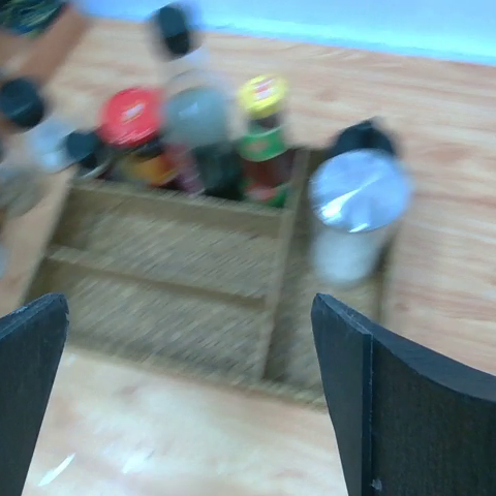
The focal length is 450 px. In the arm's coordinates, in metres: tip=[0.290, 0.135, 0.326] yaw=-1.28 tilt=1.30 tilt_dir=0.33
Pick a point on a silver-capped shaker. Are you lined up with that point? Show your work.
Silver-capped shaker: pixel (359, 196)
Where the gripper would land if lowered vertically: (249, 399)
Gap right in the image ≈ 0.096 m
Gap up in the image ≈ 0.126 m
Image right, in the arm's axes = (cos(yaw), sin(yaw)) = (cos(-1.28), sin(-1.28)) = (0.287, -0.958)
Image up, in the arm's axes = (-sin(yaw), cos(yaw)) = (0.958, 0.287)
Move = gap right · image right + gap up · image up = 0.096 · (0.287, -0.958) + 0.126 · (0.958, 0.287) = (0.148, -0.056) m
Goal = tip + move = (0.290, 0.135) + (0.148, -0.056) = (0.438, 0.079) m
Length of the move = √(0.148² + (-0.056)²) = 0.158 m
Lined up (within 0.02 m)? 0.158 ≥ 0.02, so no
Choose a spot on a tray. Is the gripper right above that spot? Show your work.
Tray: pixel (184, 279)
Where the gripper would land if lowered vertically: (249, 399)
Gap right in the image ≈ -0.065 m
Gap up in the image ≈ 0.125 m
Image right, in the arm's axes = (cos(yaw), sin(yaw)) = (cos(-1.28), sin(-1.28)) = (0.287, -0.958)
Image up, in the arm's axes = (-sin(yaw), cos(yaw)) = (0.958, 0.287)
Move = gap right · image right + gap up · image up = -0.065 · (0.287, -0.958) + 0.125 · (0.958, 0.287) = (0.101, 0.098) m
Goal = tip + move = (0.290, 0.135) + (0.101, 0.098) = (0.391, 0.233) m
Length of the move = √(0.101² + 0.098²) = 0.141 m
Lined up (within 0.02 m)? 0.141 ≥ 0.02, so no
